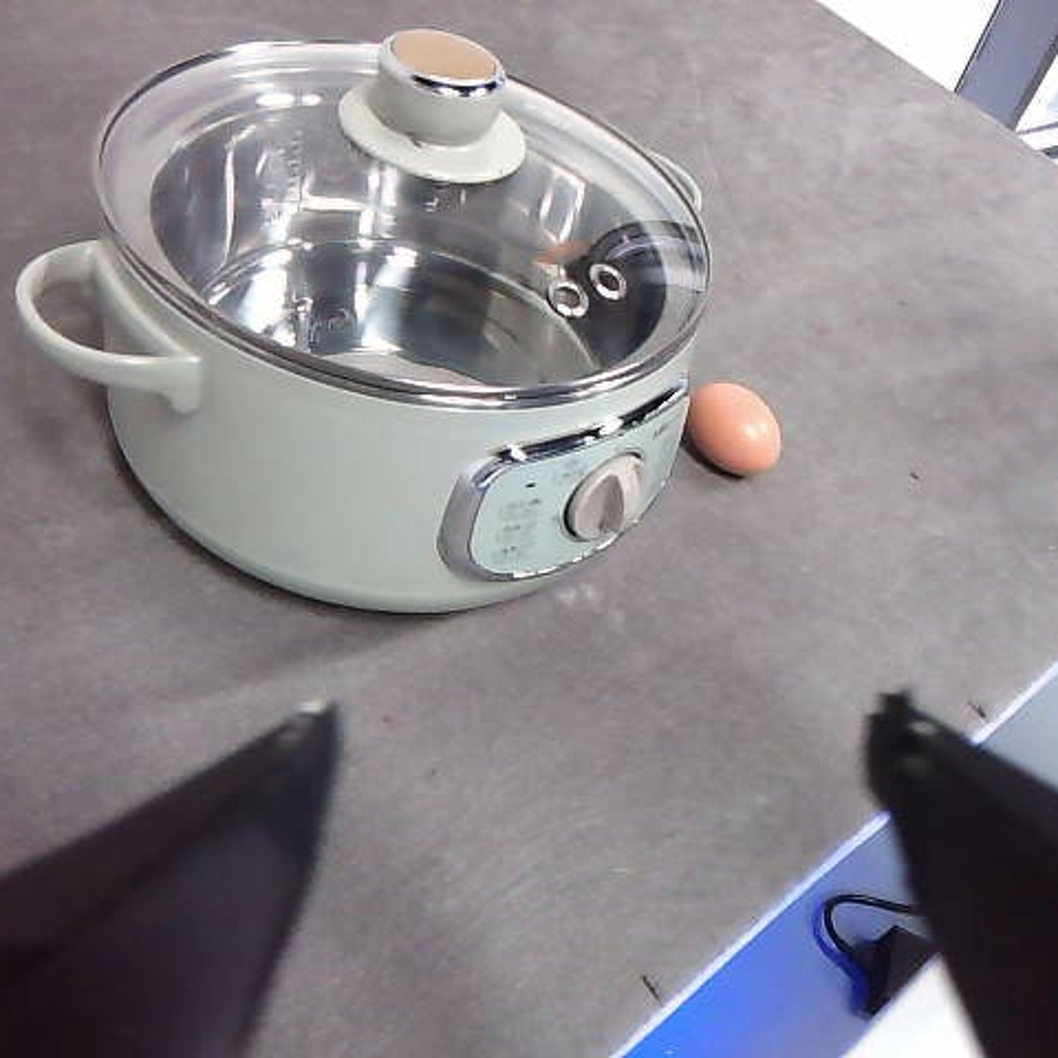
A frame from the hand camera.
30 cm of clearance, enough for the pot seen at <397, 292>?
Yes

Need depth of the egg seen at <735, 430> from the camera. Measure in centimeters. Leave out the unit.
53.6

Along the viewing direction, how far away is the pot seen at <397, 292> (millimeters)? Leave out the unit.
495

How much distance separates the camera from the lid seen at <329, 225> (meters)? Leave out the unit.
0.470

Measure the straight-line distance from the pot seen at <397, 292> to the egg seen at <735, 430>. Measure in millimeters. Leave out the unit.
188

